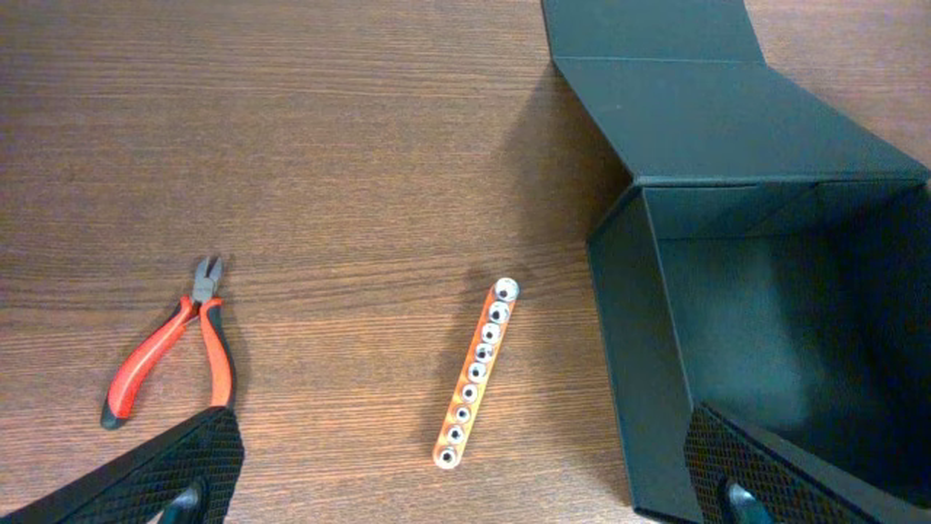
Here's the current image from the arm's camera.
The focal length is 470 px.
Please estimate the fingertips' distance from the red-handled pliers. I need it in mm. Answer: 252 millimeters
